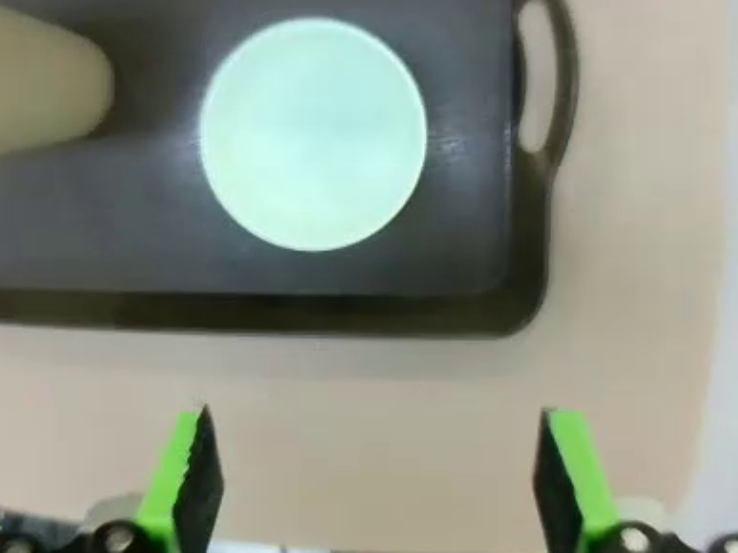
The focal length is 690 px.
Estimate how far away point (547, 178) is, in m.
0.359
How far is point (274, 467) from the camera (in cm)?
43.3
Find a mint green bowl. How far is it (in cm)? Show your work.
Position in the image: (314, 121)
Edge pixels: (312, 18), (312, 251)
Apparent span = 251 - 18 = 233 px
True span ≈ 11.6 cm
Distance = focal length * true span / apparent span = 690 * 11.6 / 233 = 34.4 cm
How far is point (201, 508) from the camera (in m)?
0.124
